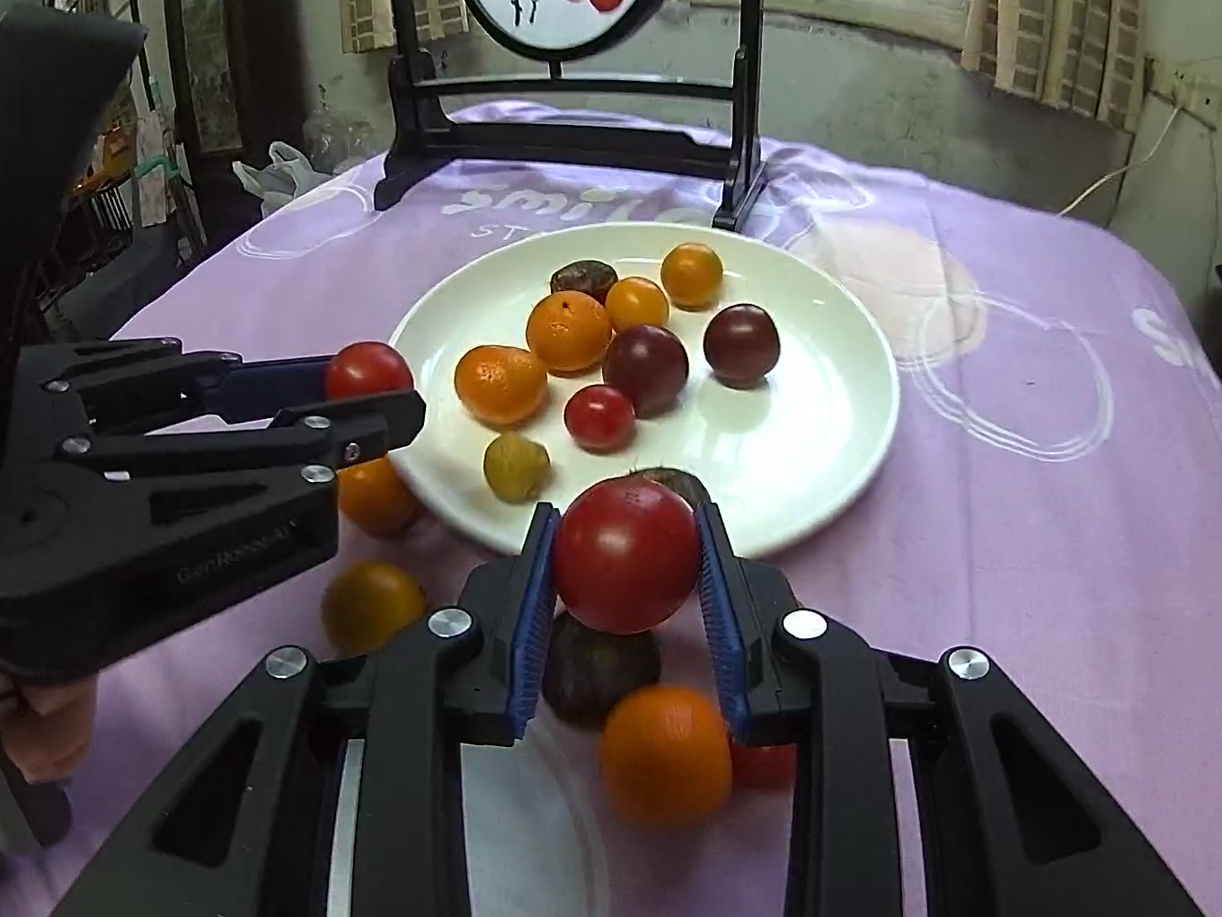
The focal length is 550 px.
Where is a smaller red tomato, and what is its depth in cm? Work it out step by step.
Position in the image: (597, 413)
Endpoints: (563, 418), (634, 418)
Size in the image = 634 − 563 = 71 px
Real size ≈ 3.1 cm
Distance from the camera = focal length × real size ÷ size in the image = 550 × 3.1 ÷ 71 = 24.0 cm
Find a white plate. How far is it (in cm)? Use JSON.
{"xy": [783, 455], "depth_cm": 24.4}
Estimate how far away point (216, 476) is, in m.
0.08
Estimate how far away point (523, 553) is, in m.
0.10
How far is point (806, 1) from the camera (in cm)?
78.8
